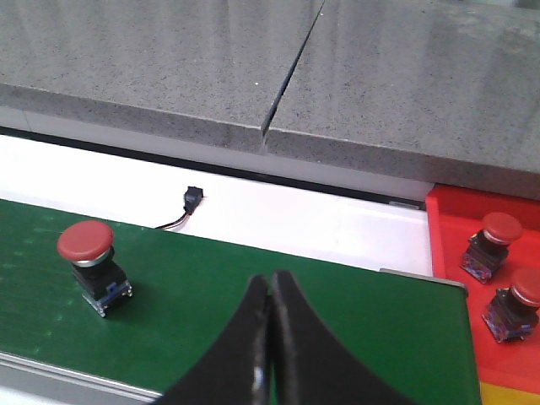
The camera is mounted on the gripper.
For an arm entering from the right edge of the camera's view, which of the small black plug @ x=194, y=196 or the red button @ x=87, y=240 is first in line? the small black plug
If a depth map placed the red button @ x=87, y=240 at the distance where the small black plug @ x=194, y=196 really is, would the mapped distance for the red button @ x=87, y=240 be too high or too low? too high
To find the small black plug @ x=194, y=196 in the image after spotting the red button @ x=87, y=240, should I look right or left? right
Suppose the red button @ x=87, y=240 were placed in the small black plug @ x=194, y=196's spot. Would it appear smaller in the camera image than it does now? yes
